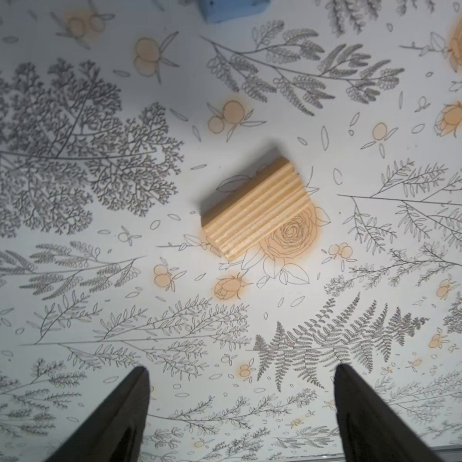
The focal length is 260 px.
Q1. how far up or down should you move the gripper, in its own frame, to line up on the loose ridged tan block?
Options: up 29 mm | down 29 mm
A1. up 29 mm

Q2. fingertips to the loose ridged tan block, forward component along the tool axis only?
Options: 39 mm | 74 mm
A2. 74 mm

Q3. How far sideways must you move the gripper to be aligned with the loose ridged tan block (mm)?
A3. right 11 mm

